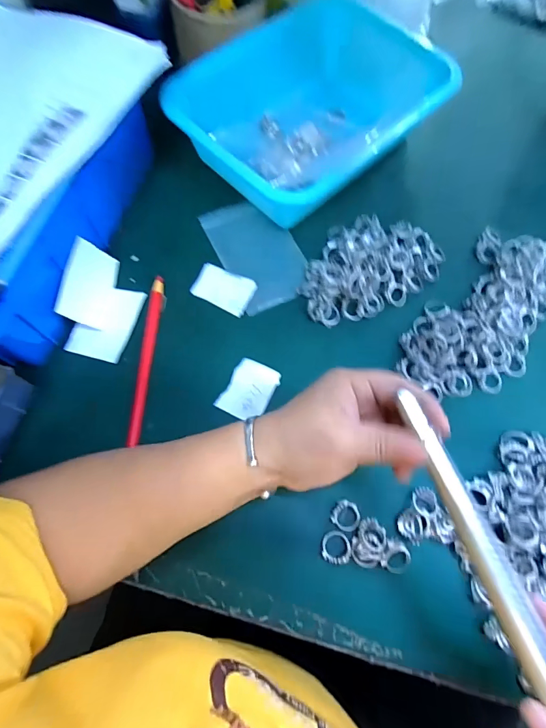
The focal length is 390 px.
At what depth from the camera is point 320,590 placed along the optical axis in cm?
29.3

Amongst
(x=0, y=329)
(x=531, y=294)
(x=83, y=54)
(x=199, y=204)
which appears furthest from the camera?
(x=199, y=204)

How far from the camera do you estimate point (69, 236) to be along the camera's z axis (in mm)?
330

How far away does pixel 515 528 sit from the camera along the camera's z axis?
299 mm

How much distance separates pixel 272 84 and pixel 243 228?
0.176m

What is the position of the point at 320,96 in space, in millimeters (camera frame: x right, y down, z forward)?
(55, -310, 452)

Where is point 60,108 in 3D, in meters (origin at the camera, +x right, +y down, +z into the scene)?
(-0.164, -0.197, 0.301)

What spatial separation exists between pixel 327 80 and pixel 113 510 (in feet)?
1.626

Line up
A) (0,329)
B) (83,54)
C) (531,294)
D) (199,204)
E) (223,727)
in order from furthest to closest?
(199,204), (531,294), (83,54), (0,329), (223,727)

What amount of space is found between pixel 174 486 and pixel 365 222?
1.035 ft

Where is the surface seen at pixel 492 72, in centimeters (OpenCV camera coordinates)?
(30.8, -40.9, 54.7)

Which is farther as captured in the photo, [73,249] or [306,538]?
[73,249]

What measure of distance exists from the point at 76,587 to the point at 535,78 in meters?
0.790

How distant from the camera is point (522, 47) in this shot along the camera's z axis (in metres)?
0.553

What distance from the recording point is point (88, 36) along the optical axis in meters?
0.317

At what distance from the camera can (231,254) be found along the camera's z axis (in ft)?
1.293

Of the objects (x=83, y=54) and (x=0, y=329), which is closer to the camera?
(x=0, y=329)

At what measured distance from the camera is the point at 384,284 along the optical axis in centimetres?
38.2

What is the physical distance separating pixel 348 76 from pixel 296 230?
0.207 meters

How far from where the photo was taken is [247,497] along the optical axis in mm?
267

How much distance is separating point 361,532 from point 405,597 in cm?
5.5

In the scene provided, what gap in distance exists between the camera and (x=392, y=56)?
17.60 inches

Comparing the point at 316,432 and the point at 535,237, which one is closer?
the point at 316,432
